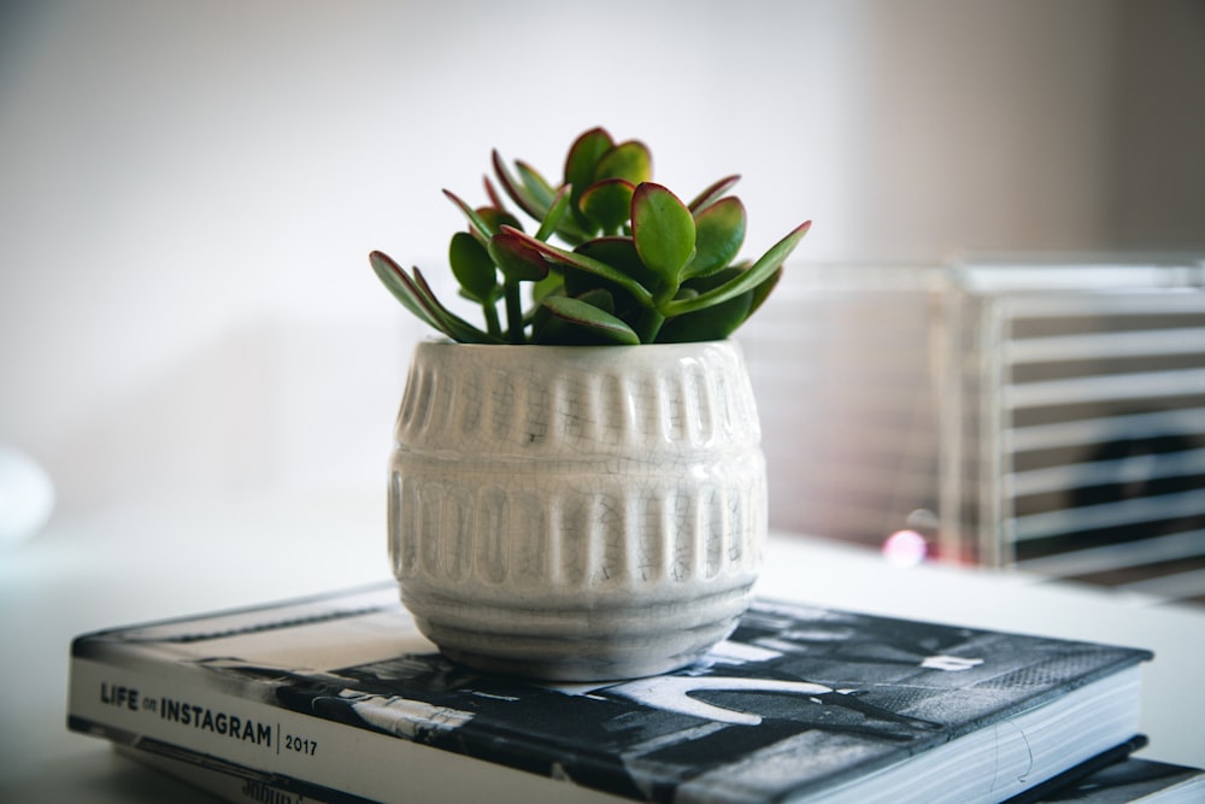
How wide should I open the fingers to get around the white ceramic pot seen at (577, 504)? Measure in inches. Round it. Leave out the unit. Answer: 4
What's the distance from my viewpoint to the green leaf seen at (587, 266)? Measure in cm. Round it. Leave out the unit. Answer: 44
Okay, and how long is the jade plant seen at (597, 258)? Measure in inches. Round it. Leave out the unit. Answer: 4
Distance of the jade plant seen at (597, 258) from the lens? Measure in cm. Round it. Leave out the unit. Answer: 47
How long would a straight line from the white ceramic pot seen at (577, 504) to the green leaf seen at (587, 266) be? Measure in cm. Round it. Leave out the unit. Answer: 6
